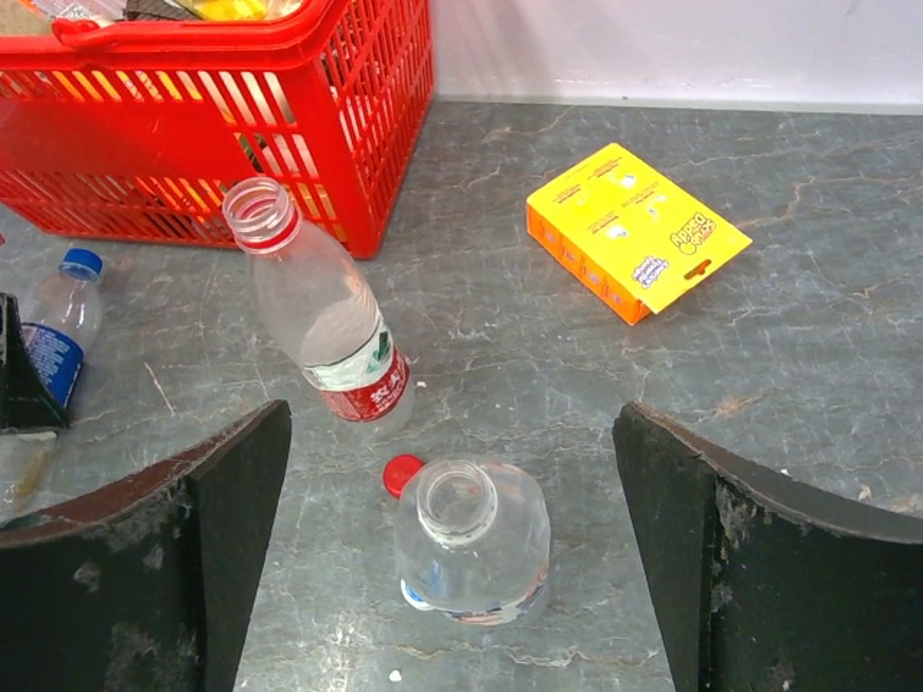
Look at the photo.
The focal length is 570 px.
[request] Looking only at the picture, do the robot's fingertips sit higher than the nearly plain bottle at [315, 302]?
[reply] no
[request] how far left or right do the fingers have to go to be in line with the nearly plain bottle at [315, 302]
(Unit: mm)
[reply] left by 70 millimeters
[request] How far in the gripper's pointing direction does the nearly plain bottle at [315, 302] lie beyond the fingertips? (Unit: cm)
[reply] 12.0 centimeters
